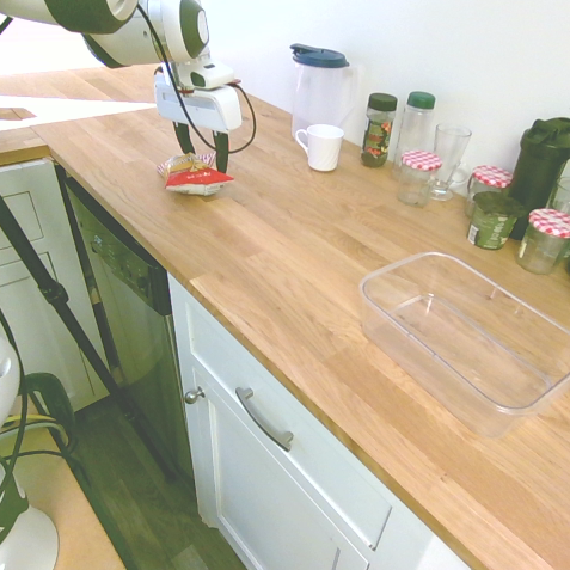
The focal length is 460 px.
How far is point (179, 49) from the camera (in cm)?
70.2
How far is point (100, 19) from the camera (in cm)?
35.5
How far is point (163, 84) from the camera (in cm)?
87.2
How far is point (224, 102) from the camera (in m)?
0.81
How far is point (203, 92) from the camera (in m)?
0.81
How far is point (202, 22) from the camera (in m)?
0.72
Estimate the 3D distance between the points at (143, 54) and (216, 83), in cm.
12.6
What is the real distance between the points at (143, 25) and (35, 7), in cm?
37.6
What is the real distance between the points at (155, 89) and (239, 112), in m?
0.19
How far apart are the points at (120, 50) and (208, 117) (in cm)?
18.5
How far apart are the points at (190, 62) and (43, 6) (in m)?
0.49
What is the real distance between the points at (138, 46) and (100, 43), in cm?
5.1
